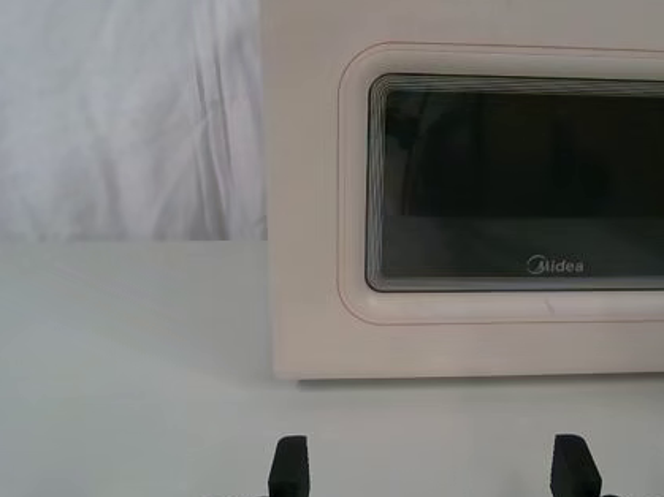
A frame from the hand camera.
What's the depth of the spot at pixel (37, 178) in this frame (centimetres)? 69.7
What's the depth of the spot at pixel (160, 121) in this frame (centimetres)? 67.5
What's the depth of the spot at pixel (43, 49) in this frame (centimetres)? 65.0
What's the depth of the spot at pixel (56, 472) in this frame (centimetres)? 35.1
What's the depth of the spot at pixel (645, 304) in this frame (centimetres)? 36.8
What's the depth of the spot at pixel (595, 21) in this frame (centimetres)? 30.0
